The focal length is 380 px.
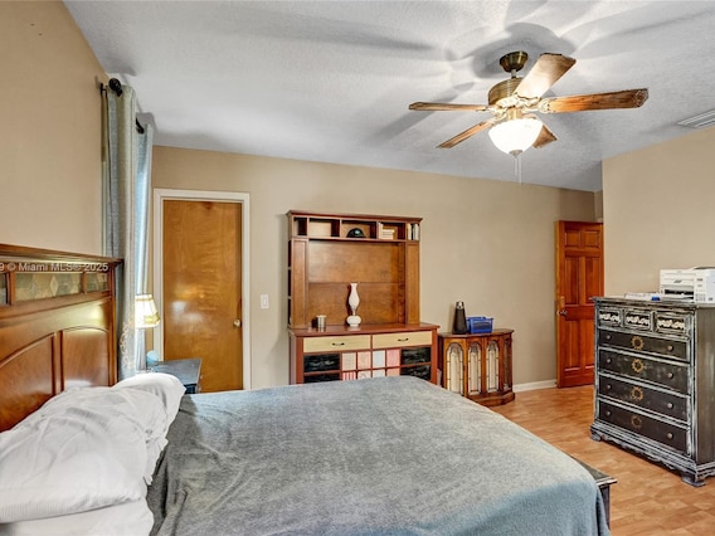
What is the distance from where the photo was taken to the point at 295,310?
3.62m

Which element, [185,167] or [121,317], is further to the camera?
[185,167]

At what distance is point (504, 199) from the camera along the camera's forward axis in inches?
185

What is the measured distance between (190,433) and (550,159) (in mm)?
3875

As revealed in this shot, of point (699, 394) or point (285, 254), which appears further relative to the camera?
point (285, 254)

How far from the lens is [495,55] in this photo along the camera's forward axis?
2.03 m

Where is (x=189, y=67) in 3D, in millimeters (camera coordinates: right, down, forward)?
(-957, -1141, 2135)

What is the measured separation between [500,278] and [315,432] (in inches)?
143

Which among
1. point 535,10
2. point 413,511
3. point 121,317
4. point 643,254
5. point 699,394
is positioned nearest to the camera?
point 413,511

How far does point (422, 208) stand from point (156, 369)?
3083 mm

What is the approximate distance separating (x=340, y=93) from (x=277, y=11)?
2.57 feet

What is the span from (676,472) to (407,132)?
10.5ft

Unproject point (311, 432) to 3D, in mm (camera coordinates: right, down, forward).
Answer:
(-201, 712, 1639)

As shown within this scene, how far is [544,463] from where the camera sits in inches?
53.8

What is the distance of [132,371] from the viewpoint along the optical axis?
2126 millimetres

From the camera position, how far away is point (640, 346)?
9.90 ft

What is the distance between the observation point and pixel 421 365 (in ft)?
12.3

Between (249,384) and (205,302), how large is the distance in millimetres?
891

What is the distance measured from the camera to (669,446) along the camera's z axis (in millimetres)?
2802

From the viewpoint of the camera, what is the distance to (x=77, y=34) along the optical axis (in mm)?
1807

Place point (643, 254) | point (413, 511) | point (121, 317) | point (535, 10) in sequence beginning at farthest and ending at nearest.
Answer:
point (643, 254) → point (121, 317) → point (535, 10) → point (413, 511)

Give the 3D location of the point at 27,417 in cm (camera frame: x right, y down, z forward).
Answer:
(-101, 46, 114)

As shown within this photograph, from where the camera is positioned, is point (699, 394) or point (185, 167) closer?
point (699, 394)
